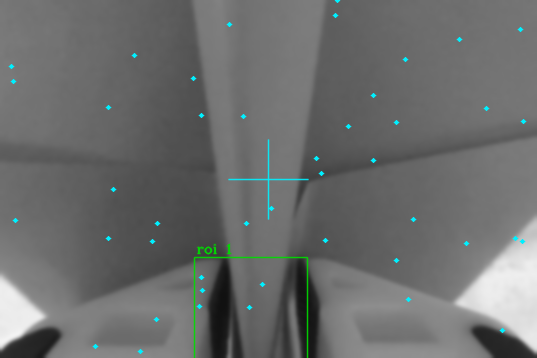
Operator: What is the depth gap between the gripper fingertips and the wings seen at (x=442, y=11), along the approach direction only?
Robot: 1.0 cm
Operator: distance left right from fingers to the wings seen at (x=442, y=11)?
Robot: right by 3.1 cm
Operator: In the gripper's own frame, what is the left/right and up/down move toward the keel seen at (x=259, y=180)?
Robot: left by 0.1 cm / up by 2.8 cm
